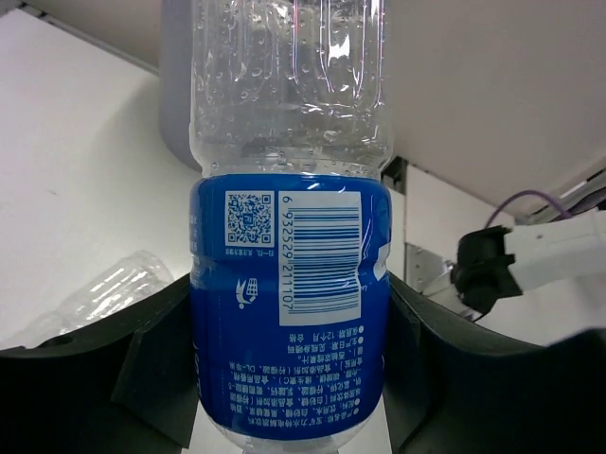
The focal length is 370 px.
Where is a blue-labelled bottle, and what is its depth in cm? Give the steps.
Pixel: (291, 134)
Edges: (190, 227), (390, 227)
Span in the image = 390 - 190 = 200 px
Real span ≈ 5.6 cm
Distance = focal length · real span / span in the image = 370 · 5.6 / 200 = 10.4 cm
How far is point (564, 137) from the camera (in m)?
0.632
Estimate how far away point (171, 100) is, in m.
0.461
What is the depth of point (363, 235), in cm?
9.6
